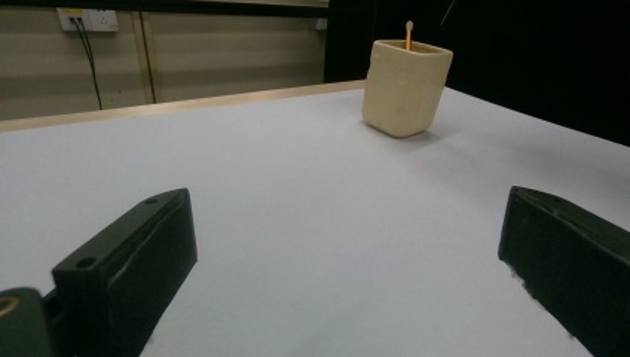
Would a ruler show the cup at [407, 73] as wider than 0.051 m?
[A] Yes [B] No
[A] Yes

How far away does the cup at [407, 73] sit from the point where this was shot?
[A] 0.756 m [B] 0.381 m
[B] 0.381 m

